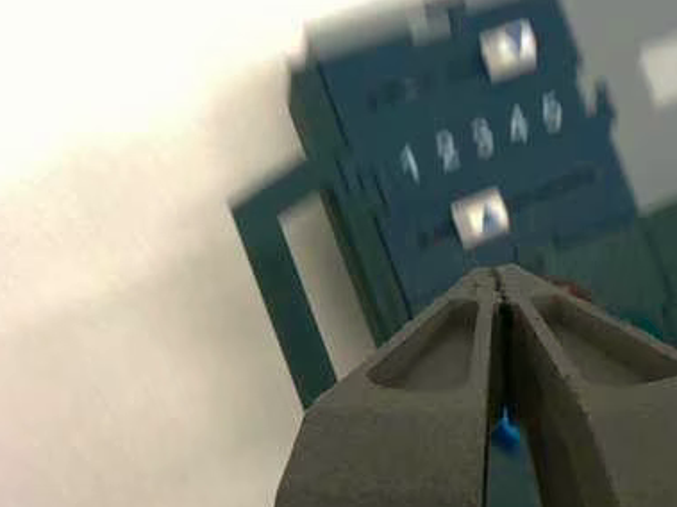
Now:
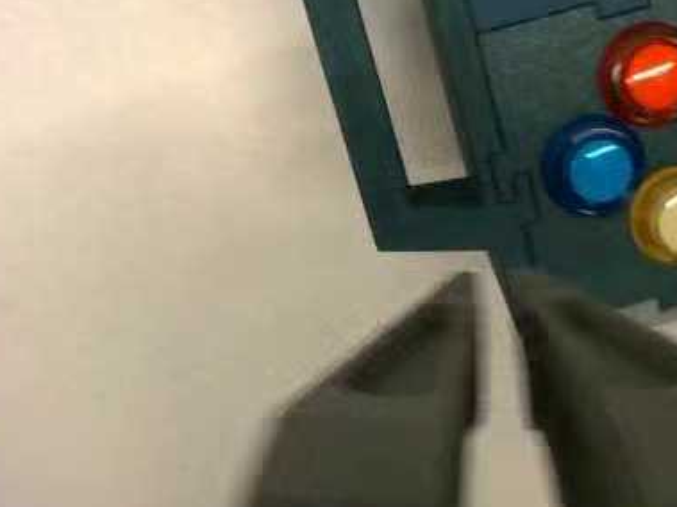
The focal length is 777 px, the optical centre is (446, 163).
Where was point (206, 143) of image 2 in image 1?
[164, 431]
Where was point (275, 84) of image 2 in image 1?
[228, 367]
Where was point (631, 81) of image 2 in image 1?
hidden
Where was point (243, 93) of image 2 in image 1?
[198, 379]
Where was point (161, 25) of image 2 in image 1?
[121, 326]
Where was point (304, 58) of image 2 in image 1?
[253, 340]
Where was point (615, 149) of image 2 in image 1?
hidden
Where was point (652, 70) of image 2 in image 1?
hidden
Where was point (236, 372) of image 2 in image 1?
out of view
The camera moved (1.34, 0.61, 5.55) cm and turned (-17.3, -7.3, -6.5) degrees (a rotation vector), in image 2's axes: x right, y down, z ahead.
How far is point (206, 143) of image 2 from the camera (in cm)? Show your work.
In image 1: (164, 431)
Lens distortion: small
Corrected for the turn = (164, 431) rotated by (17.3, 7.3, 6.5) degrees = (270, 157)
Parallax in x = 270 − 206 = 64 px
Pixels from centre = 270 − 446 = -176 px
Depth = (focal length × move right − pixels from centre × move ahead) ÷ parallax = (777 × 1.34 − (-176) × 5.55) ÷ 64 = (1041.18 − (-976.8)) ÷ 64 = 2017.98 ÷ 64 = 31.5 cm
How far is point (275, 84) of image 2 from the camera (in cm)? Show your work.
In image 1: (228, 367)
Lens distortion: small
Corrected for the turn = (228, 367) rotated by (17.3, 7.3, 6.5) degrees = (329, 107)
Parallax in x = 329 − 275 = 54 px
Pixels from centre = 329 − 446 = -117 px
Depth = (focal length × move right − pixels from centre × move ahead) ÷ parallax = (777 × 1.34 − (-117) × 5.55) ÷ 54 = (1041.18 − (-649.35)) ÷ 54 = 1690.53 ÷ 54 = 31.3 cm
